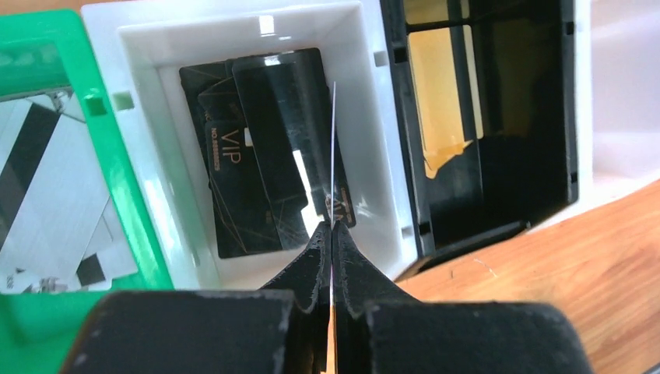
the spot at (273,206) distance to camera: 21.2 cm
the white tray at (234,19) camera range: 13.5 cm
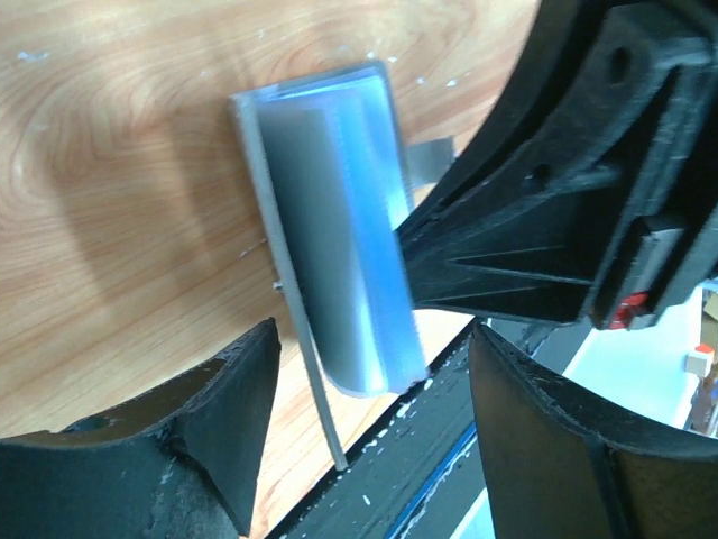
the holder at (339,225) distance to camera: 14.7 cm
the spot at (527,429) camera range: 9.1 cm
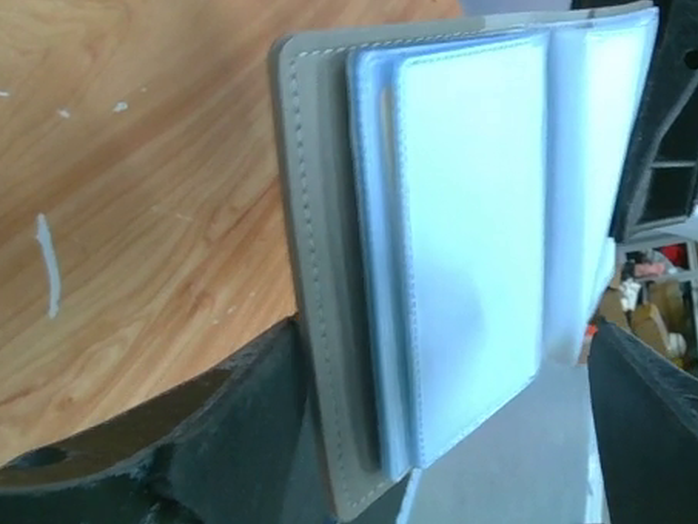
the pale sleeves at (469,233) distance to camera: 14.8 cm
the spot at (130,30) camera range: 28.0 cm
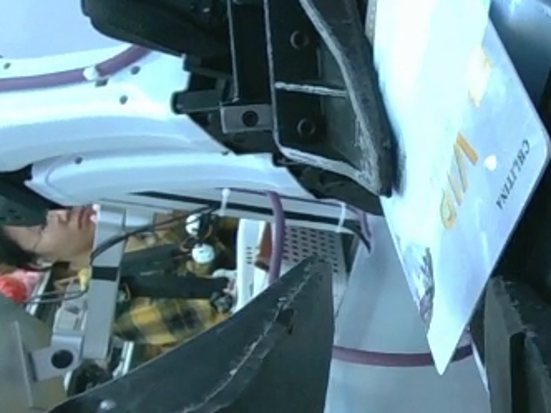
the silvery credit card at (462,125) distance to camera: 14.1 cm
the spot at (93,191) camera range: 52.8 cm
